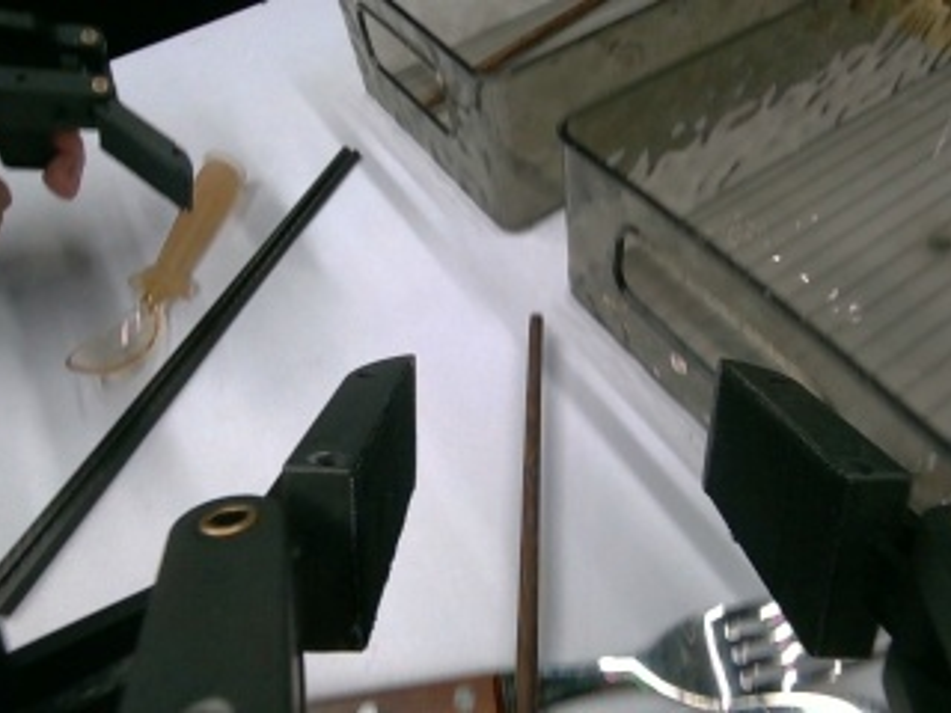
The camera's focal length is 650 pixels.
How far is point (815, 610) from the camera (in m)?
0.076
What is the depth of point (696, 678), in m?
0.173
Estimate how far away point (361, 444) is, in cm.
7.5
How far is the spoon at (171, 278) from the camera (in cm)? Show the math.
Physical size ~ 2.1 cm
Endpoints: (150, 264), (192, 293)
Size in pixels = sqrt((192 - 150)**2 + (293 - 264)**2) = 51 px
Depth = focal length * physical size / size in pixels = 650 * 2.1 / 51 = 26.8 cm
